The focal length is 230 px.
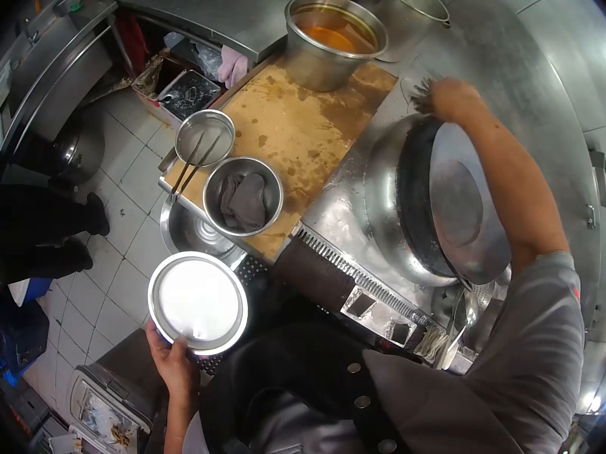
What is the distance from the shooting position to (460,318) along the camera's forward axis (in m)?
0.649

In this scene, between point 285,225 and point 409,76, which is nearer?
point 285,225

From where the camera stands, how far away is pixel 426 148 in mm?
504

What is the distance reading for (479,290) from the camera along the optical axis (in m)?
0.658

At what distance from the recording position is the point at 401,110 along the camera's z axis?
0.654m

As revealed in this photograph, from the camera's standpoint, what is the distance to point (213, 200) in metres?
0.437

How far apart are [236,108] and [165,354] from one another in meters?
0.522

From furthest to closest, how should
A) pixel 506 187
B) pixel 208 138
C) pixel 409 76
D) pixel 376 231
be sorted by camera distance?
pixel 409 76
pixel 376 231
pixel 208 138
pixel 506 187

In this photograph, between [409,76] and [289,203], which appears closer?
[289,203]

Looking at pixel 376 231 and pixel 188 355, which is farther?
pixel 376 231

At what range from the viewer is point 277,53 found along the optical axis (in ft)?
1.659

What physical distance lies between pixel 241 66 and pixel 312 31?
0.723 ft

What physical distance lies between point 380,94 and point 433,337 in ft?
2.368

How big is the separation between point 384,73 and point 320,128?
299 mm

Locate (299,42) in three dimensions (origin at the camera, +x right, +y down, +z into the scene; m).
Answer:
(-0.011, -0.378, 0.371)

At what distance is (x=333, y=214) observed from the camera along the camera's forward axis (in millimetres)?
585

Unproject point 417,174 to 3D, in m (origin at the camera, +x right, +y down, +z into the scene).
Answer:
(0.275, -0.126, 0.503)

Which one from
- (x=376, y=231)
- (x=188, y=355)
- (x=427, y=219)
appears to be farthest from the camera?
(x=376, y=231)

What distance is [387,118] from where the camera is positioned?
64.6cm

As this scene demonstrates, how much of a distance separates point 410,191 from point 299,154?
0.911 feet

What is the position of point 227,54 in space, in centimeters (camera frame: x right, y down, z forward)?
(-22.2, -49.0, 50.8)

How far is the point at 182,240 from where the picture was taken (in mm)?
742

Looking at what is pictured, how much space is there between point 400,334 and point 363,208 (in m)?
0.364
